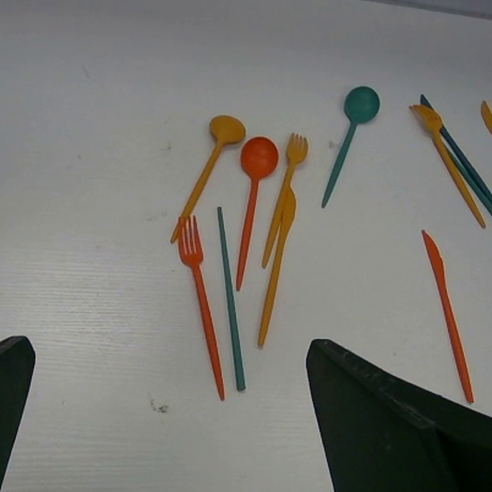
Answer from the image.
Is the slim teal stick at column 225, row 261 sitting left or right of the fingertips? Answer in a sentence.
For the slim teal stick at column 225, row 261, it's right.
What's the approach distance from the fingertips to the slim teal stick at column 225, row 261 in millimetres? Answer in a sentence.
It's 239 mm.
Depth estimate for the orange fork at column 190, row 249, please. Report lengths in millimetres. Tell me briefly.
Around 466 mm.
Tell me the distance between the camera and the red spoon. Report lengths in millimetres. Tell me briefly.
Roughly 504 mm from the viewpoint.
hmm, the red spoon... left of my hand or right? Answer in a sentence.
I'd say right.
